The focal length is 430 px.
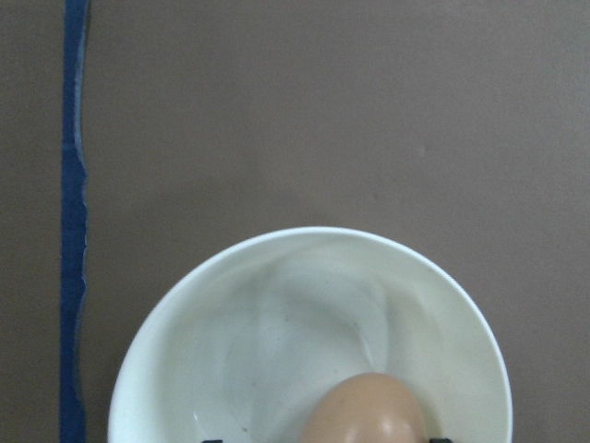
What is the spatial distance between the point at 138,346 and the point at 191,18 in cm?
12.8

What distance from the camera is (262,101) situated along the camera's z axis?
175 mm

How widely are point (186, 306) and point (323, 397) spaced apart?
65mm

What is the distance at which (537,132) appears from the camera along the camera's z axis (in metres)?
0.19

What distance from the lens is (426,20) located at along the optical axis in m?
0.18

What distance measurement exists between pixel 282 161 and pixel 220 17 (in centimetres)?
6.3

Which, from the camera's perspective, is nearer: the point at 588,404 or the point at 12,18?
the point at 12,18

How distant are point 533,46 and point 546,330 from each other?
4.88 inches

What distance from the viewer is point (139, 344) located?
152 millimetres

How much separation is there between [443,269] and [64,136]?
0.16 metres

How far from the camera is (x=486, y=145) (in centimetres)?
18.4

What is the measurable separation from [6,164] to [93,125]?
0.04 metres

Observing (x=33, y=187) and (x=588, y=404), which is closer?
(x=33, y=187)

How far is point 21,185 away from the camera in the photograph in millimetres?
166

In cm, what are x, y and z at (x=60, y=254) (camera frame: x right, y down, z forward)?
(-9.2, 1.2, 16.7)

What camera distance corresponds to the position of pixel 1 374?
16.4 cm

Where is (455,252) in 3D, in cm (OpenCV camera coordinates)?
(6.8, 1.2, 18.2)

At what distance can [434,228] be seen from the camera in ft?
0.59

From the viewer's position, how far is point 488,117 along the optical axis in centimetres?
18.4

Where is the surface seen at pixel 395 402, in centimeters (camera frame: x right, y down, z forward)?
(3.8, 6.7, 16.2)
